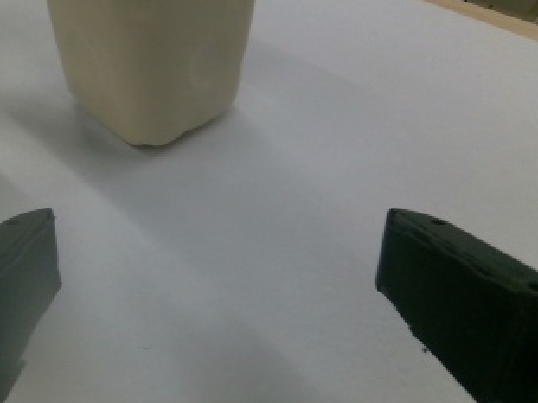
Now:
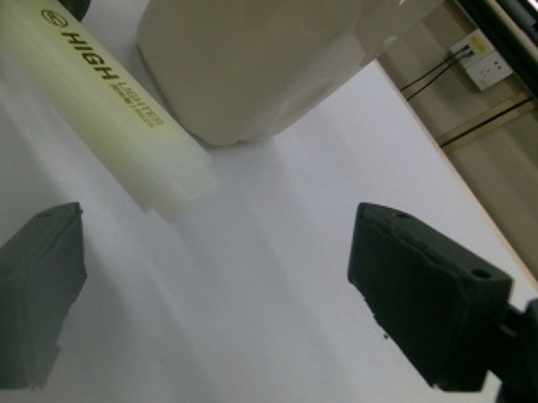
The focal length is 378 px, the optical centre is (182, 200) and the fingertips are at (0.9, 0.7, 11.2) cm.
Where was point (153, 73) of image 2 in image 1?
[96, 117]
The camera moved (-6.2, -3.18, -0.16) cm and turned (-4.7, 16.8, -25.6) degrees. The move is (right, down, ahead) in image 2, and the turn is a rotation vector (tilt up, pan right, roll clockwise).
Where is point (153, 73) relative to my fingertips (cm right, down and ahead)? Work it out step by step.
In image 1: (96, 117)
Lens distortion: small
With the camera's turn undone = (96, 117) rotated by (4.7, -16.8, 25.6) degrees = (28, 15)
Shift in x = 28 - 153 = -125 px
Pixels from centre = 28 - 182 = -154 px
Depth = (focal length × move right - pixels from centre × move ahead) / shift = (378 × (-6.2) - (-154) × (-0.16)) / (-125) = (-2343.6 - 24.64) / (-125) = -2368.24 / (-125) = 18.9 cm
Right of the camera = (x - centre x) × depth / focal length = (153 - 182) × 18.9 / 378 = -1.4 cm
Down from the camera = (y - centre y) × depth / focal length = (73 - 200) × 18.9 / 378 = -6.3 cm
From the fingertips = (right, down, depth) - fingertips = (-1.4, -6.3, 18.9) - (0.9, 0.7, 11.2) = (-2.3, -7.0, 7.7) cm
Between the fingers? no
